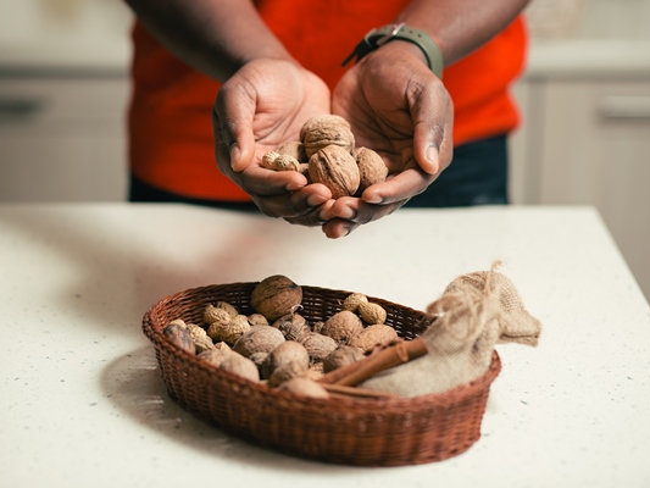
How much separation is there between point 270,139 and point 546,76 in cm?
132

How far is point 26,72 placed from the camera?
7.54 feet

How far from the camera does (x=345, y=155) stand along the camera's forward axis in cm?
102

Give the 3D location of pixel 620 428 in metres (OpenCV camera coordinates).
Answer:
(0.27, 0.17, 0.82)

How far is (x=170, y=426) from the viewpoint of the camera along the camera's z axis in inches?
31.9

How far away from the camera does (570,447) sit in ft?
2.57

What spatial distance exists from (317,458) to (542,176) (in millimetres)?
1779

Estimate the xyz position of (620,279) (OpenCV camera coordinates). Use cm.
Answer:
(41, 5, 123)

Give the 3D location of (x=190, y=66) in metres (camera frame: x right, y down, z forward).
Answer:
(-0.23, -0.30, 1.49)

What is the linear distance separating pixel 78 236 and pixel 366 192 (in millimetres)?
658

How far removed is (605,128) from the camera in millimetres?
2321

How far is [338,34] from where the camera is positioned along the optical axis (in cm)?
148

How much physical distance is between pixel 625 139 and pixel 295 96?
1.41 metres

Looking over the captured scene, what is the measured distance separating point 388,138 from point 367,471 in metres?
0.54

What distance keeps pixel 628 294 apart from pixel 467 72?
0.54 meters

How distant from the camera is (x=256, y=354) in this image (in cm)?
84

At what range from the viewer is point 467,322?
2.54 feet

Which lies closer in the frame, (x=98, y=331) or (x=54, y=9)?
(x=98, y=331)

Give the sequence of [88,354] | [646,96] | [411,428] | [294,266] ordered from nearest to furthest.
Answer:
[411,428]
[88,354]
[294,266]
[646,96]

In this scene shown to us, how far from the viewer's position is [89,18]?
2627 mm

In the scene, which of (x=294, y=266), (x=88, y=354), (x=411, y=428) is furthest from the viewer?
(x=294, y=266)

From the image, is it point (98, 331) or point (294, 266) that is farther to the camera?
point (294, 266)

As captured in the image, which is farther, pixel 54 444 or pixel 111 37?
pixel 111 37
